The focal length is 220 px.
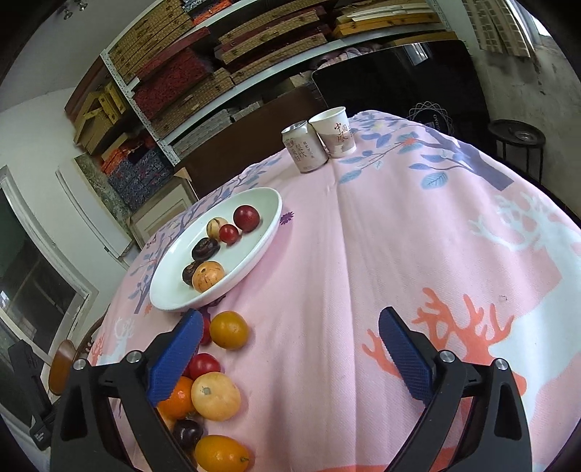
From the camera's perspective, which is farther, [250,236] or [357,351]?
[250,236]

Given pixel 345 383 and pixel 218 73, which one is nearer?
pixel 345 383

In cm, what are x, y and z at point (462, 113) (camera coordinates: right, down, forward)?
(93.3, -73.8, 78.5)

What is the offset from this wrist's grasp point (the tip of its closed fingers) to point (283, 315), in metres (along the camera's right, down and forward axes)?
(-0.009, 0.026, 0.070)

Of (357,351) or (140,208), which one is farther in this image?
(140,208)

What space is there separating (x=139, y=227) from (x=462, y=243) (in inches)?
65.93

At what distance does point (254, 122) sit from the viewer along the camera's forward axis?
1.019 meters

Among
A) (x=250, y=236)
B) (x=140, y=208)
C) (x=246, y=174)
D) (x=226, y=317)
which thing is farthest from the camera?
(x=140, y=208)

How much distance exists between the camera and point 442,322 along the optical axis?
119 millimetres

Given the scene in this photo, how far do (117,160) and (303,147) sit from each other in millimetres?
1548

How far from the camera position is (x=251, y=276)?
0.264m

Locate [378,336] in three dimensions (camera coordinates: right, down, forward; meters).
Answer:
(0.060, 0.062, 0.140)

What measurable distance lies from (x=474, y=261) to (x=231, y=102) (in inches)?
52.93

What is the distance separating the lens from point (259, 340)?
19.1cm

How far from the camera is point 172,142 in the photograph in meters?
1.106

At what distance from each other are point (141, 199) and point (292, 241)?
156.7 centimetres

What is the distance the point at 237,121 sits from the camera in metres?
1.016

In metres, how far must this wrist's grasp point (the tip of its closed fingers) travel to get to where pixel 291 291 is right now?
0.087

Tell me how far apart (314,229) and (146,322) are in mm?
319

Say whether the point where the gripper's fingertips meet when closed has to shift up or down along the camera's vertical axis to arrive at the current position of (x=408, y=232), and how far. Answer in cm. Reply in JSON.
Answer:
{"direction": "up", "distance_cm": 5.0}

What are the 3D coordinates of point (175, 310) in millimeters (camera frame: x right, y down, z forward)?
(-137, 74, 230)

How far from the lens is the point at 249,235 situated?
0.327 metres

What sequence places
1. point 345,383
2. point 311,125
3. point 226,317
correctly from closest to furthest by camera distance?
point 345,383, point 226,317, point 311,125

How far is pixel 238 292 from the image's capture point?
0.254 metres

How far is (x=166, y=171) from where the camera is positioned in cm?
123.0

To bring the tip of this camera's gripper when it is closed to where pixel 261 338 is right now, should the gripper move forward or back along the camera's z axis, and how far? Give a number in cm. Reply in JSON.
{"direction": "forward", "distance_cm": 6.2}

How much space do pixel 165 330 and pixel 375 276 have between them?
0.936ft
